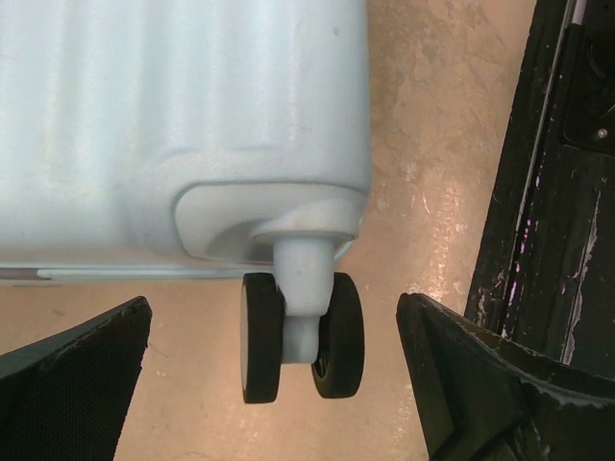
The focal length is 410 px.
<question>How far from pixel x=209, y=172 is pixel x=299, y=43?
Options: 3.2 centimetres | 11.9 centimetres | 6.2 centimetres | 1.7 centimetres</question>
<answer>6.2 centimetres</answer>
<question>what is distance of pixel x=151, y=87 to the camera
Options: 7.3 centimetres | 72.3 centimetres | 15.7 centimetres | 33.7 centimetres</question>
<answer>15.7 centimetres</answer>
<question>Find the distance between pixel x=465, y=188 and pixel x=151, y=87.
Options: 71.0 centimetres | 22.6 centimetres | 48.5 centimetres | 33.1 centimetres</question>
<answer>33.1 centimetres</answer>
